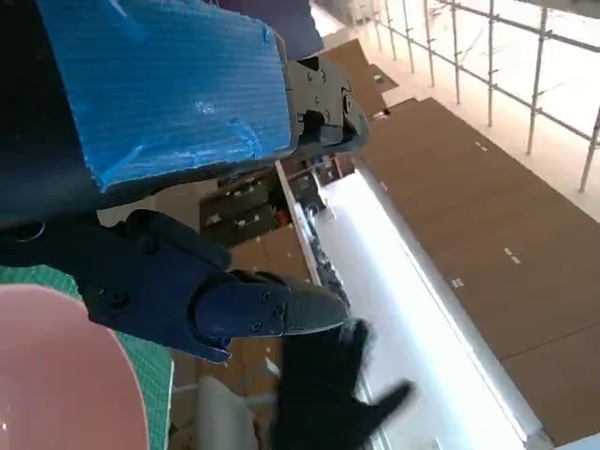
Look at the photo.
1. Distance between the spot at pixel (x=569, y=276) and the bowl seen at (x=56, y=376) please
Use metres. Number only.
2.24
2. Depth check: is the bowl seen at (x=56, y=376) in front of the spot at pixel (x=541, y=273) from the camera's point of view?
yes
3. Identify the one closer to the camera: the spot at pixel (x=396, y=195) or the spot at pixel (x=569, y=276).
spot at pixel (x=569, y=276)
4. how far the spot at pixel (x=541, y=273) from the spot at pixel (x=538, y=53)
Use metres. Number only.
1.97
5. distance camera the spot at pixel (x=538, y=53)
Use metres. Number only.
2.88
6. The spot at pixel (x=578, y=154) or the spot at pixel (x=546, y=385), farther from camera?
spot at pixel (x=578, y=154)
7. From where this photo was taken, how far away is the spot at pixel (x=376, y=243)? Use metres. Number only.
2.84
